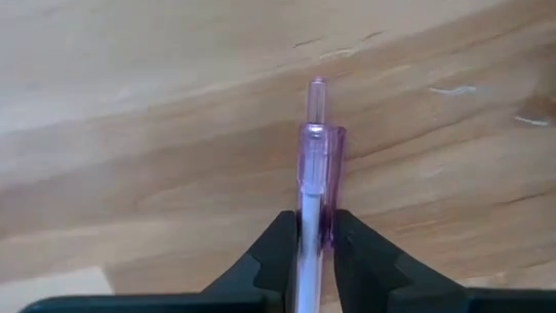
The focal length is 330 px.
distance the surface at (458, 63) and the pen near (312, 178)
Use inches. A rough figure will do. 2 in
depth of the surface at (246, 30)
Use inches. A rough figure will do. 4 in
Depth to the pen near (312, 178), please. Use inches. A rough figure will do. 4 in
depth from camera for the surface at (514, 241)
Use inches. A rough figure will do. 4 in
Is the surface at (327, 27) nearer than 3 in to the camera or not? nope
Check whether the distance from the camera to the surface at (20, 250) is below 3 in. nope
